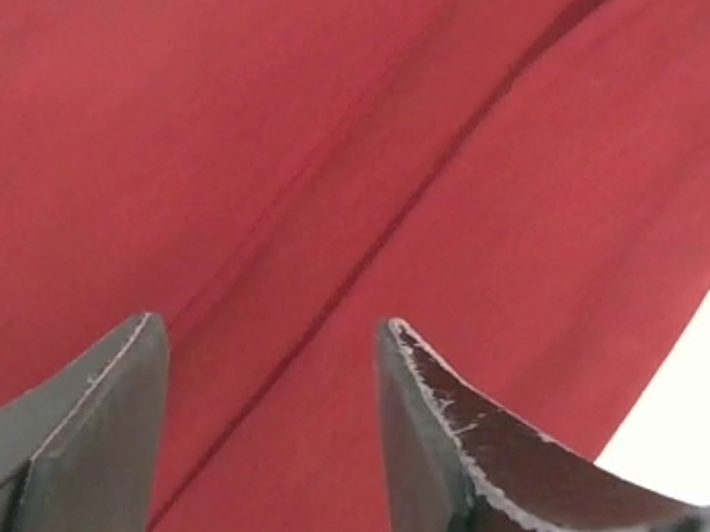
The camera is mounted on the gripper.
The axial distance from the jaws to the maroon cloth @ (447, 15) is 13 cm.
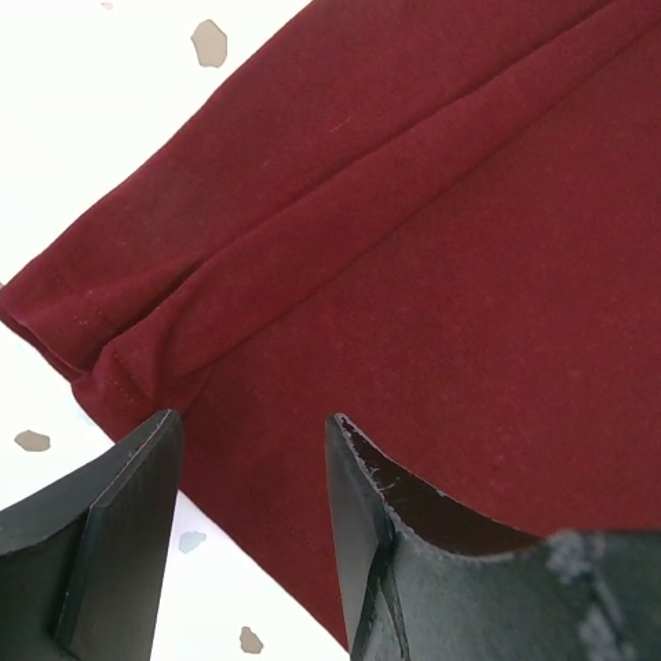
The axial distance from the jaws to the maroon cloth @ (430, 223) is 9 cm.
